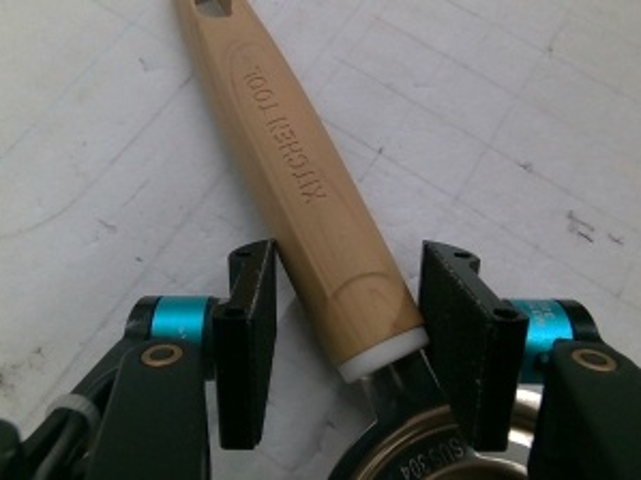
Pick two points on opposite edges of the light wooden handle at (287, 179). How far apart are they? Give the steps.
True span ≈ 2.2 cm
Edges: (253, 196), (340, 154)
Span in pixels = √((340 - 253)² + (196 - 154)²) = 97 px
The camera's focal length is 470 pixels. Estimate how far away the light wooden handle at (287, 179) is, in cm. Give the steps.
Depth = focal length · true span / span in pixels = 470 · 2.2 / 97 = 10.7 cm
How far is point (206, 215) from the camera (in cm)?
11.7
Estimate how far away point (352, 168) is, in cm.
12.3
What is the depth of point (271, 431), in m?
0.103
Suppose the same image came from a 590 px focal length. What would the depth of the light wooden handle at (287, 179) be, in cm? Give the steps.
Depth = focal length · true span / span in pixels = 590 · 2.2 / 97 = 13.4 cm
